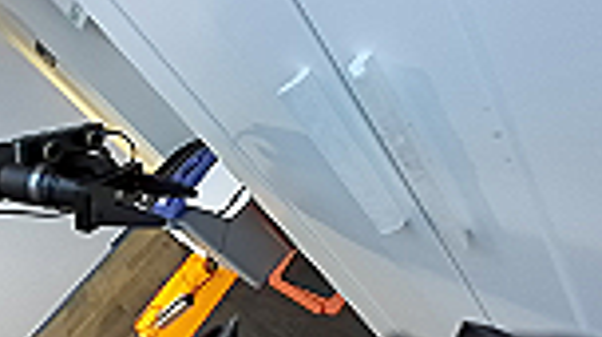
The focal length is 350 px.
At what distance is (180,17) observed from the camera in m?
0.373

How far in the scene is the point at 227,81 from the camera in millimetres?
412

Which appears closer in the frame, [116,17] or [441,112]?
[441,112]

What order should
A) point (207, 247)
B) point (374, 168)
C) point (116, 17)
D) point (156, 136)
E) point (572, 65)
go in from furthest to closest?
point (156, 136), point (207, 247), point (116, 17), point (374, 168), point (572, 65)

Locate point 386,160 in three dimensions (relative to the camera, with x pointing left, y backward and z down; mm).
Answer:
(-82, -336, -8)

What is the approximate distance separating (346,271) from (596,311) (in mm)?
413

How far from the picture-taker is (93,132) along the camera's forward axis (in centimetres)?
40.9

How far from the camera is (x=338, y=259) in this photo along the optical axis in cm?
66.2

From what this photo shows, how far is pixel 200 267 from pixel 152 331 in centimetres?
42.4

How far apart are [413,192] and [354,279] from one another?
39.7 centimetres

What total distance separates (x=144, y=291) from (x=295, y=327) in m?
1.345

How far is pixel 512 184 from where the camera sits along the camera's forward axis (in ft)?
0.885

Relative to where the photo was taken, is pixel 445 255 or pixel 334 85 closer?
pixel 334 85

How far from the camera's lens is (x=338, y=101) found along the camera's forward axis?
1.027ft

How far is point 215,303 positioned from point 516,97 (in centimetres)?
187.3

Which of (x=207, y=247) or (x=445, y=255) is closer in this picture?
(x=445, y=255)

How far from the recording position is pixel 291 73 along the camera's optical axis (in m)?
0.327

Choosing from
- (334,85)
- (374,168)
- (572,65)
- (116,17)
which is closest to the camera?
(572,65)

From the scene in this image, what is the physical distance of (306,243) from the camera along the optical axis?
2.317 ft

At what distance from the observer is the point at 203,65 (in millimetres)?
419

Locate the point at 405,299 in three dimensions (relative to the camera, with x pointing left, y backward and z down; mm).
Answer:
(-182, -607, 228)

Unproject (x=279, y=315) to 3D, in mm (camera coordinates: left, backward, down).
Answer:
(99, -1547, 659)

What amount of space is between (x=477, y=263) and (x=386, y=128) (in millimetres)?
211
